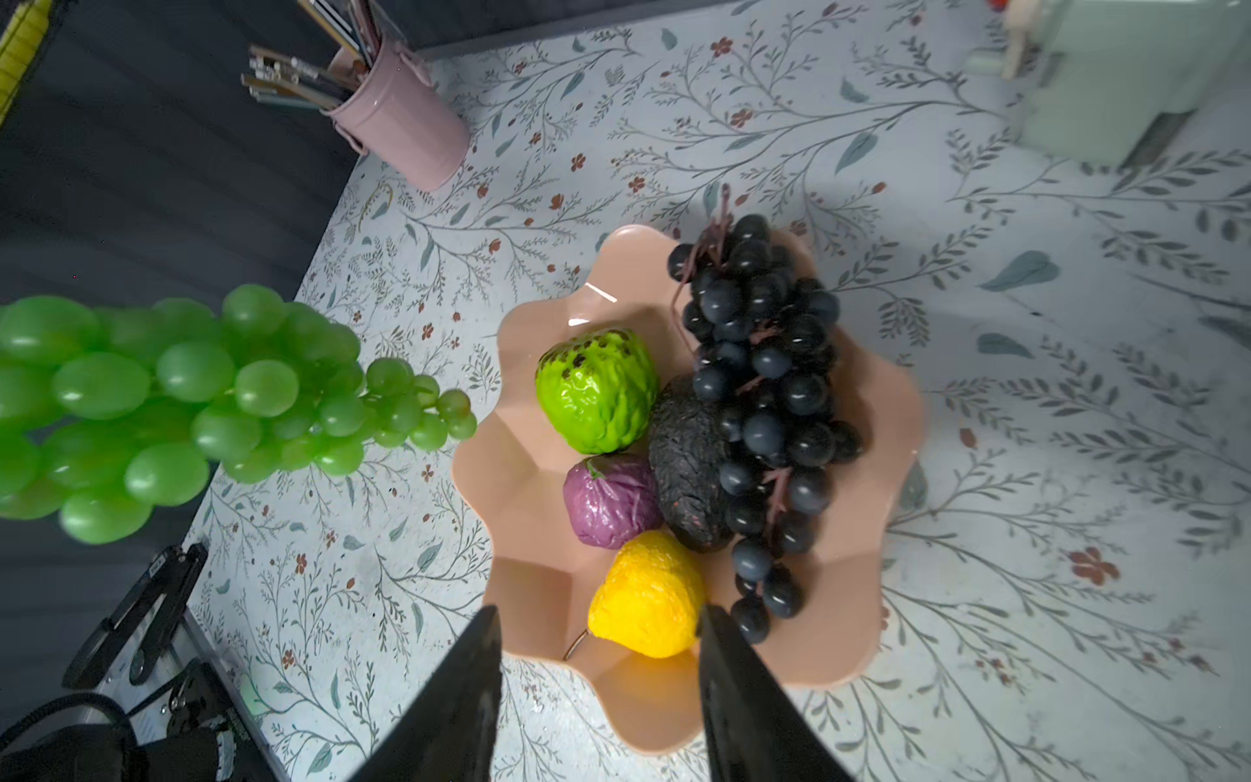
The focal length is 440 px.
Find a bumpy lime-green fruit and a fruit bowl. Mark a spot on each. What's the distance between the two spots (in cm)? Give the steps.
Bumpy lime-green fruit: at (597, 381), depth: about 23.7 cm
Fruit bowl: at (510, 465), depth: about 29.2 cm
Difference in the image plane: about 7.8 cm
Depth difference = 29.2 - 23.7 = 5.5 cm
Straight-line distance = sqrt(difference in the image plane^2 + depth difference^2) = sqrt(7.8^2 + 5.5^2) = 9.5 cm
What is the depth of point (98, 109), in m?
0.448
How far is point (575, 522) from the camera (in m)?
0.250
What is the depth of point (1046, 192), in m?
0.233
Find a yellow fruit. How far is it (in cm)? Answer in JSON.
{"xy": [649, 595], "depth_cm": 20.3}
